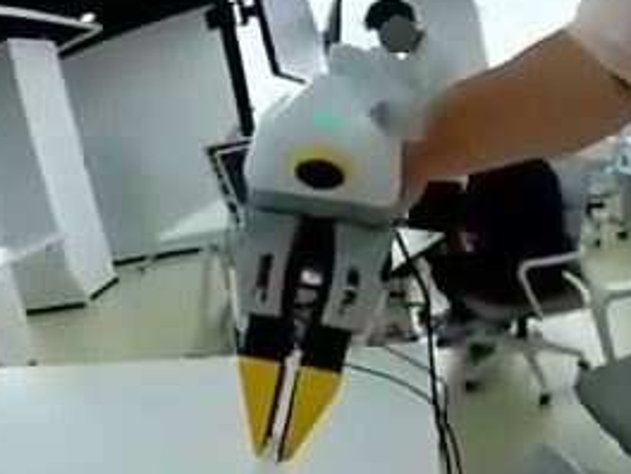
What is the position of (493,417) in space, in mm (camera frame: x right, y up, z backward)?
(731, -670, -1824)

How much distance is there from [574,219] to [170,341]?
2324 millimetres

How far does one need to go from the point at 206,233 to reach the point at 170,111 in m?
2.647

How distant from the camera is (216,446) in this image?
2.141ft

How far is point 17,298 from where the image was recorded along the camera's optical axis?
2.990 meters

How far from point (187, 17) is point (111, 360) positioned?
3.159 meters

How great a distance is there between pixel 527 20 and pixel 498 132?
447.6 cm

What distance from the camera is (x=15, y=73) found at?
357.1cm

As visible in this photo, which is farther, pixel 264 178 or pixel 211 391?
pixel 211 391

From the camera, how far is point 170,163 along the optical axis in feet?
15.250

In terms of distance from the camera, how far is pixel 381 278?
26.6cm

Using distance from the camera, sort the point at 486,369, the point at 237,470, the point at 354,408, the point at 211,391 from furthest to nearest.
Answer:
the point at 486,369 > the point at 211,391 > the point at 354,408 > the point at 237,470

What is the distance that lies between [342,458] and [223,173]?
0.565 metres

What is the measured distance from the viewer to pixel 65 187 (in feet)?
13.104

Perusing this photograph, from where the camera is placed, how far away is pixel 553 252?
1770 mm

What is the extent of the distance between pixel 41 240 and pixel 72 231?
1.123 ft

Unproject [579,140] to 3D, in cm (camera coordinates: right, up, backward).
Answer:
(19.6, 7.7, -33.1)

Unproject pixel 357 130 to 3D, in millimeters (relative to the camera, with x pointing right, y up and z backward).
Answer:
(20, 48, -224)

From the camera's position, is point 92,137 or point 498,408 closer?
point 498,408

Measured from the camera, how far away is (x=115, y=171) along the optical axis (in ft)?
15.528

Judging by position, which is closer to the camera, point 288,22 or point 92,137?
point 288,22

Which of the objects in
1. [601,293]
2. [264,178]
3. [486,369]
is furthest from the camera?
[486,369]

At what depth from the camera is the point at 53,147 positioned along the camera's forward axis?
3.916 metres
